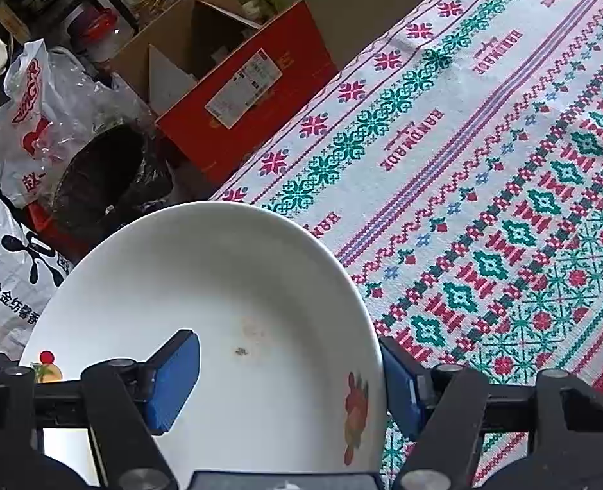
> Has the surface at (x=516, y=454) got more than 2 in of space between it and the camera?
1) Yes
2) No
1
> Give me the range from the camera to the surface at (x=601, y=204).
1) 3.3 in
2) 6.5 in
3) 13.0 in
2
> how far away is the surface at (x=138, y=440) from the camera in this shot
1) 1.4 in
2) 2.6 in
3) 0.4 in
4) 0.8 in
2
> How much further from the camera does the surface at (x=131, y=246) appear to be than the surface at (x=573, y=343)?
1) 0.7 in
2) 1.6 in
2
